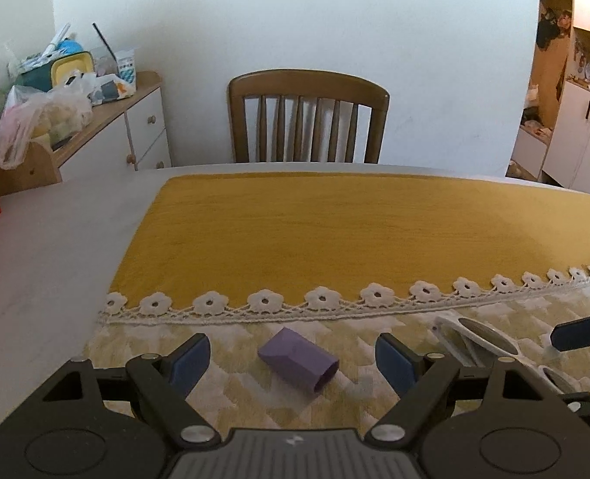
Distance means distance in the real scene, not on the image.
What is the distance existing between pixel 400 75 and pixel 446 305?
918 millimetres

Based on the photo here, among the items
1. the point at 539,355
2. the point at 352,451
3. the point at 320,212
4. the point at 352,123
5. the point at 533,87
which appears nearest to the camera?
the point at 352,451

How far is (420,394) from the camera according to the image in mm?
73

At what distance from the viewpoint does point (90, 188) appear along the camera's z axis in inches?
12.48

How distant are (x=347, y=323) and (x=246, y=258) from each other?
0.084 metres

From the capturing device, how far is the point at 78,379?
7.5cm

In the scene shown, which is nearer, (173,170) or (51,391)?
(51,391)

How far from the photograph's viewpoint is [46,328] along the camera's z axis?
16.6 cm

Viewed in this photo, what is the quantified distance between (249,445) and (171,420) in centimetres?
2.1

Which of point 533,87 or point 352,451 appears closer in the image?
point 352,451

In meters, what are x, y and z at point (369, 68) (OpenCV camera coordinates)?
(0.224, -0.519, 0.865)

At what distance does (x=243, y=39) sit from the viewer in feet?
2.558

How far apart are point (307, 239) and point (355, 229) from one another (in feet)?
0.135

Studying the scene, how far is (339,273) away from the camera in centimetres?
21.3

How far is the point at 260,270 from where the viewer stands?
0.700ft

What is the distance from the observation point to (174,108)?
0.872m

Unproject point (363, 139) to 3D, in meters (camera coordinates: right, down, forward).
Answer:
(0.194, -0.289, 0.885)

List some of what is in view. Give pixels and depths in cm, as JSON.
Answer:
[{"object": "wooden chair", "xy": [309, 82], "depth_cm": 80.4}, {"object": "sunglasses", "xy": [483, 340], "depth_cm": 14.8}, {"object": "yellow cloth", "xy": [362, 231], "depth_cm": 24.9}, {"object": "small purple tube", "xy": [298, 365], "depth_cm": 14.2}]
